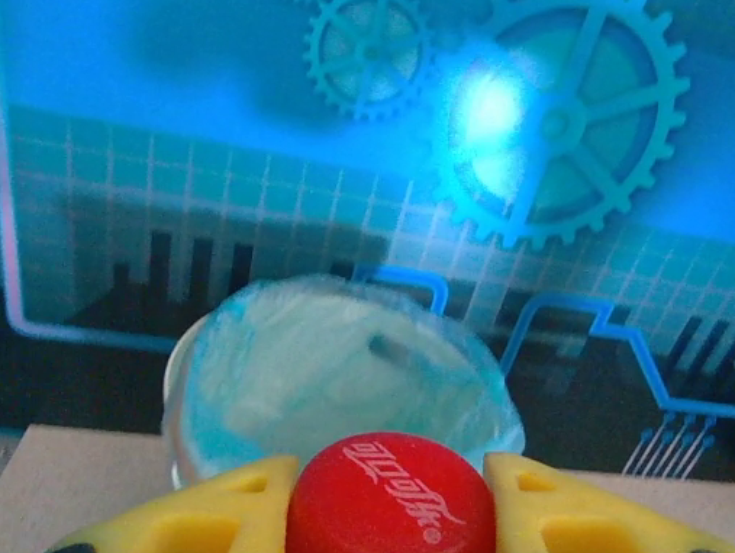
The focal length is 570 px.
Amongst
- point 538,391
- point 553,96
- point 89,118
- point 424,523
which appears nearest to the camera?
point 424,523

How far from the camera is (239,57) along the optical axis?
52.0cm

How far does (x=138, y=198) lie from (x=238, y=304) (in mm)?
186

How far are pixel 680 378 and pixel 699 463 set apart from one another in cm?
20.2

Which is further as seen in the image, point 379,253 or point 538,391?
point 538,391

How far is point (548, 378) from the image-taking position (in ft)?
2.479

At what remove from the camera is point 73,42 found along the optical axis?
19.65 inches

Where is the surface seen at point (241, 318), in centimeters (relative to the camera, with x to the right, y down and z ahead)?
(-10.7, 3.6, 48.1)

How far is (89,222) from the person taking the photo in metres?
0.584

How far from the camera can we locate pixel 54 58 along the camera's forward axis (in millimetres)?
504

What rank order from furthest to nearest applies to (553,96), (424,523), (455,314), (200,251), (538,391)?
(538,391) > (455,314) > (200,251) > (553,96) > (424,523)

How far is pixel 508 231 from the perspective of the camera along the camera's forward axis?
63.9cm

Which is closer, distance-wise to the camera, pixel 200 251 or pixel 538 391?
pixel 200 251

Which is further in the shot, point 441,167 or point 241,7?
point 441,167

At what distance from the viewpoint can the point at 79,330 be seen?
0.646 meters

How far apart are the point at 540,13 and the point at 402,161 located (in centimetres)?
19.0

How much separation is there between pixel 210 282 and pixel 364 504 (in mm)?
587

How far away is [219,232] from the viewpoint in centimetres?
60.4

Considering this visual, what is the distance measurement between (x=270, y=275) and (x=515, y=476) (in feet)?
1.876

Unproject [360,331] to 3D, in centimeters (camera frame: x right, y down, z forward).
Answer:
(-0.7, 5.5, 56.6)

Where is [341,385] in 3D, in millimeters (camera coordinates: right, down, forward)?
(-27, 113, 585)

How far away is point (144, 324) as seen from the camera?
2.136ft

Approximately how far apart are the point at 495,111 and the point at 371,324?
0.248 meters
